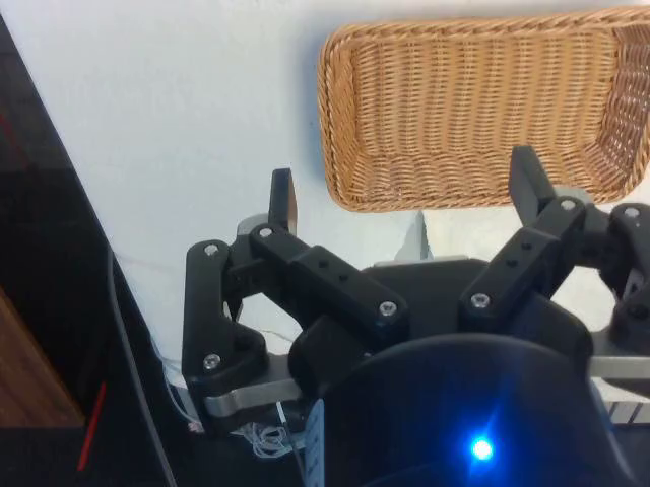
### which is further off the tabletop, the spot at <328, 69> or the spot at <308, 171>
The spot at <328, 69>

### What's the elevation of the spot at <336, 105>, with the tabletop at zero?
5.4 centimetres

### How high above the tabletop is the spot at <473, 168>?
2.5 centimetres

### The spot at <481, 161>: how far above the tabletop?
1.8 centimetres

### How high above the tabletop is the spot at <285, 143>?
0.0 centimetres

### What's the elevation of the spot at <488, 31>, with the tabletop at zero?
5.8 centimetres

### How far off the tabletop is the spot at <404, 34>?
6.1 centimetres

